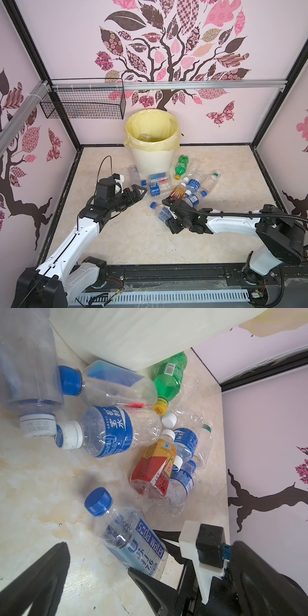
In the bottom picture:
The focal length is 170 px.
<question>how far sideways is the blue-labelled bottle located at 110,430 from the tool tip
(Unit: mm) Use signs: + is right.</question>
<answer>-44</answer>
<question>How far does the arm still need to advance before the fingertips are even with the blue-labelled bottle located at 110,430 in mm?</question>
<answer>139</answer>
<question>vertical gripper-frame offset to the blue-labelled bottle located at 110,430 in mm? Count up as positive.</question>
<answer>+18</answer>
